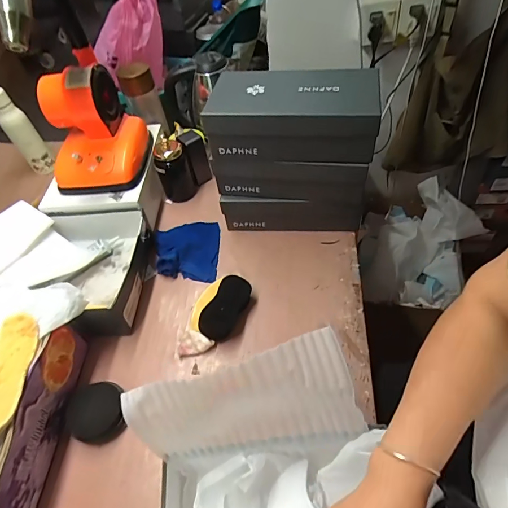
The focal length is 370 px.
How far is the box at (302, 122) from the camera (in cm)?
68.4
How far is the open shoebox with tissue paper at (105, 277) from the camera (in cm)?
76.5
